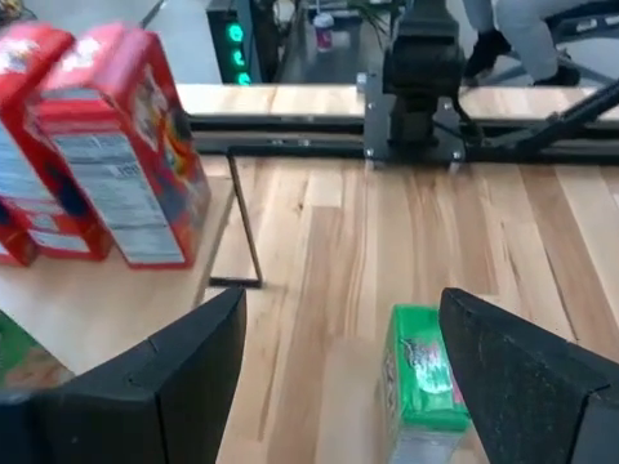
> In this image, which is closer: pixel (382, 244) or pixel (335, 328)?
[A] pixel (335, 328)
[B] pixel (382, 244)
[A]
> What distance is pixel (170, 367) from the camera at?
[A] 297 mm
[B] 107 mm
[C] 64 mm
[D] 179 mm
[C]
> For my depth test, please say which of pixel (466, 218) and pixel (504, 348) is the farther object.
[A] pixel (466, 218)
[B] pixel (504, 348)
[A]
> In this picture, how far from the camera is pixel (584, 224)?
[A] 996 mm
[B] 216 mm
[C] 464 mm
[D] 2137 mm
[C]
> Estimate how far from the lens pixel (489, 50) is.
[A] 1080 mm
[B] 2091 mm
[B]
